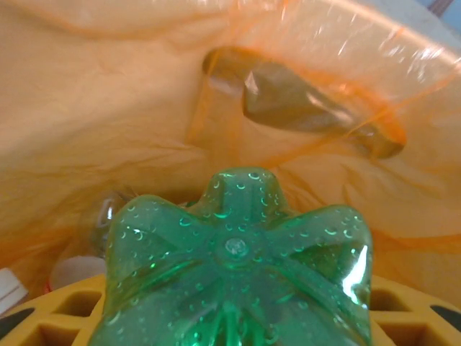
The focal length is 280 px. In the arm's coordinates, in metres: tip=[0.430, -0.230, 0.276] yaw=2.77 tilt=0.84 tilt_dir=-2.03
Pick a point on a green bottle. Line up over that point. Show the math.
Green bottle: at (238, 267)
Where the gripper would land: (230, 273)
Error right in the picture ≈ -0.001 m
Error up in the picture ≈ 0.001 m
Picture right, in the arm's axes = (cos(yaw), sin(yaw)) = (cos(2.77), sin(2.77)) = (-0.932, 0.363)
Picture up, in the arm's axes = (-sin(yaw), cos(yaw)) = (-0.363, -0.932)
Move = error right · picture right + error up · picture up = -0.001 · (-0.932, 0.363) + 0.001 · (-0.363, -0.932) = (0.001, -0.001) m
Target = tip + move = (0.430, -0.230) + (0.001, -0.001) = (0.431, -0.231) m
Distance to move = √(0.001² + (-0.001)²) = 0.001 m
Already lined up (within 0.02 m)? 0.001 < 0.02, so yes
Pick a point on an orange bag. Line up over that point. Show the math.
Orange bag: at (109, 108)
Where the gripper would land: (230, 273)
Error right in the picture ≈ -0.057 m
Error up in the picture ≈ 0.074 m
Picture right, in the arm's axes = (cos(yaw), sin(yaw)) = (cos(2.77), sin(2.77)) = (-0.932, 0.363)
Picture up, in the arm's axes = (-sin(yaw), cos(yaw)) = (-0.363, -0.932)
Move = error right · picture right + error up · picture up = -0.057 · (-0.932, 0.363) + 0.074 · (-0.363, -0.932) = (0.026, -0.090) m
Target = tip + move = (0.430, -0.230) + (0.026, -0.090) = (0.456, -0.320) m
Distance to move = √(0.026² + (-0.090)²) = 0.094 m
Already lined up (within 0.02 m)? 0.094 ≥ 0.02, so no
